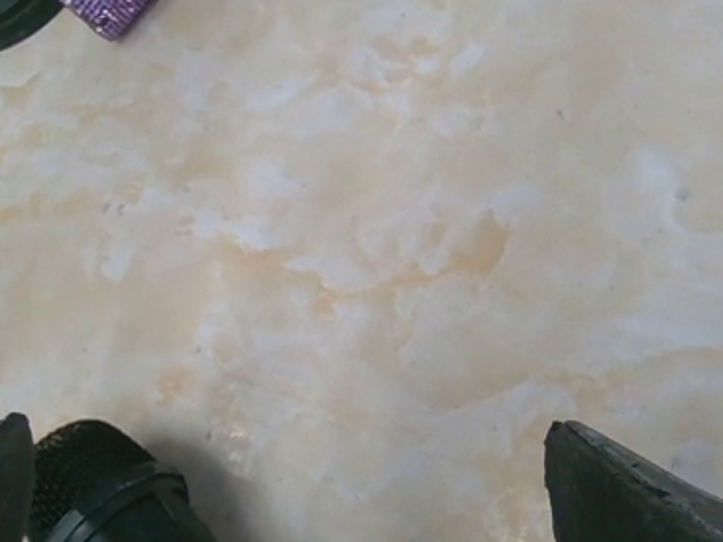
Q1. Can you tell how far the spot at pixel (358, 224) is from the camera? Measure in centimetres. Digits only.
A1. 27.9

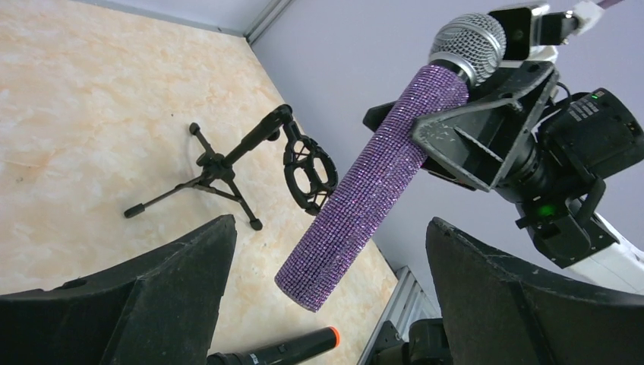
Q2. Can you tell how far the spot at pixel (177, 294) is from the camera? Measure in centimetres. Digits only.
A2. 9.4

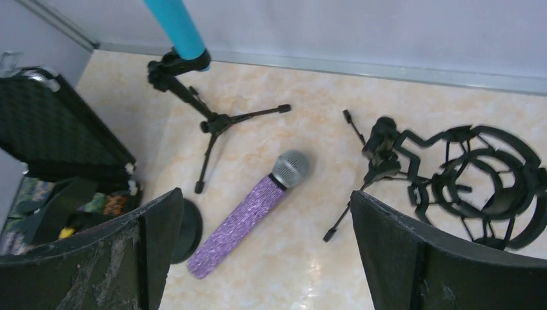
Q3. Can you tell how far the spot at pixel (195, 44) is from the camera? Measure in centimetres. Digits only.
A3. 30.5

